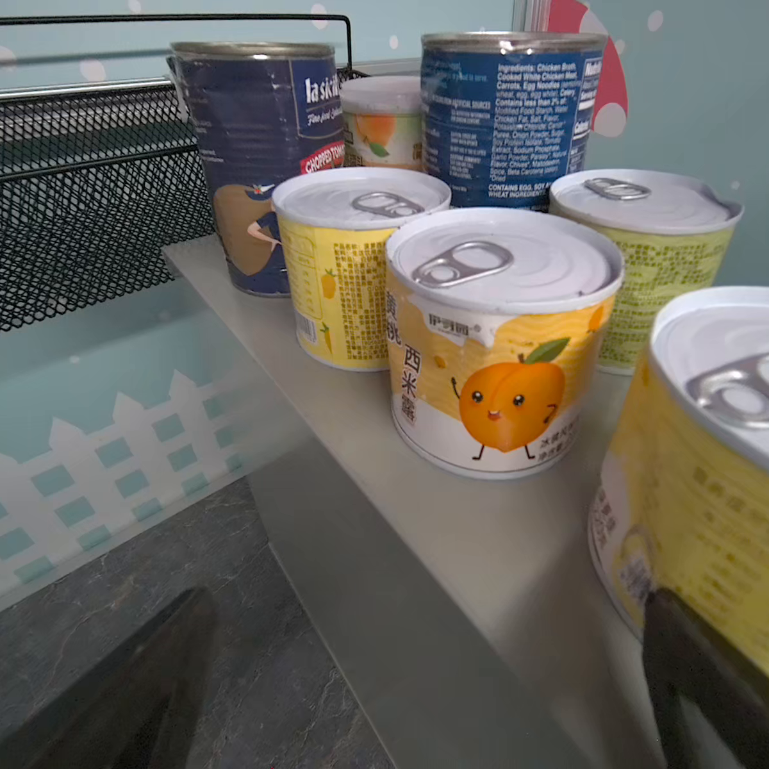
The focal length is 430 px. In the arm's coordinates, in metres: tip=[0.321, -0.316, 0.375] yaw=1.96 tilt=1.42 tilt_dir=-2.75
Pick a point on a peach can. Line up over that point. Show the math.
Peach can: pixel (500, 372)
Going straight down, the gripper lands at: (422, 658)
Gap right in the image ≈ 0.022 m
Gap up in the image ≈ 0.051 m
Image right, in the arm's axes = (cos(yaw), sin(yaw)) = (cos(1.96), sin(1.96)) = (-0.379, 0.925)
Image up, in the arm's axes = (-sin(yaw), cos(yaw)) = (-0.925, -0.379)
Move = gap right × image right + gap up × image up = 0.022 × (-0.379, 0.925) + 0.051 × (-0.925, -0.379) = (-0.056, 0.001) m
New position = tip + move = (0.321, -0.316) + (-0.056, 0.001) = (0.265, -0.315) m
Length of the move = √((-0.056)² + 0.001²) = 0.056 m
Already lined up (within 0.02 m)? 0.056 ≥ 0.02, so no
